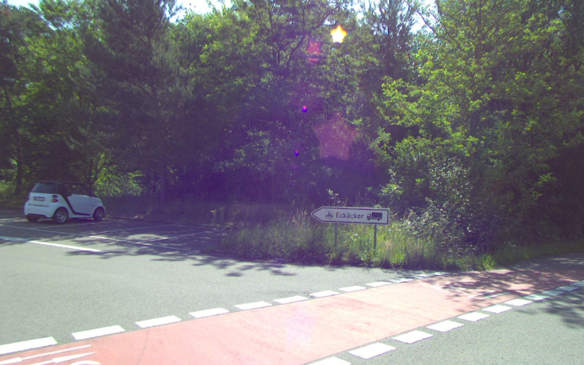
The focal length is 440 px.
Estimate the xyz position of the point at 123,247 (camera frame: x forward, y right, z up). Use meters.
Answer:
(11.40, -4.38, -1.61)

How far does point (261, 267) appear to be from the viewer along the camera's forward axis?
9250 mm

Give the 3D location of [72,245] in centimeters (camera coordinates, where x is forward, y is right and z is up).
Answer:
(1104, -552, -154)

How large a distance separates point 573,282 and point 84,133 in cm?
1950

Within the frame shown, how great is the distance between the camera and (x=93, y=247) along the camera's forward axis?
10.9 meters

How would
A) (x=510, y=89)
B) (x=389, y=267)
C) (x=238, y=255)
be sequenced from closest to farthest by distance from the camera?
(x=389, y=267), (x=238, y=255), (x=510, y=89)

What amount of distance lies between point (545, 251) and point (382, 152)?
6730mm

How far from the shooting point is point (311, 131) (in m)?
18.2

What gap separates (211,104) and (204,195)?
5.67 m

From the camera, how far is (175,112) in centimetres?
1867

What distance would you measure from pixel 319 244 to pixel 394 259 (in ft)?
5.84

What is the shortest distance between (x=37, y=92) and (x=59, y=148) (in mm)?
4038

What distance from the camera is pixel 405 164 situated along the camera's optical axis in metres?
17.2

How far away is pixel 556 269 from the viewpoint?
10.6 m

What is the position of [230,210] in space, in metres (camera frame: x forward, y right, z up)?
(18.73, -2.62, -1.13)

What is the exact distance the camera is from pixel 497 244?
1391cm

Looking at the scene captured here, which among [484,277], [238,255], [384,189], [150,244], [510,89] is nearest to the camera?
[484,277]

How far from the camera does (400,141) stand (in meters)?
19.4

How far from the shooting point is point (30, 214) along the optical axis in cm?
1651

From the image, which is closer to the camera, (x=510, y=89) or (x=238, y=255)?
(x=238, y=255)

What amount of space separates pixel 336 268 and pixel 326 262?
31.2 inches

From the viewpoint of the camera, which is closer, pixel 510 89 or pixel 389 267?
pixel 389 267

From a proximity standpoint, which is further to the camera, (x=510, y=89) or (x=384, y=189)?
(x=384, y=189)
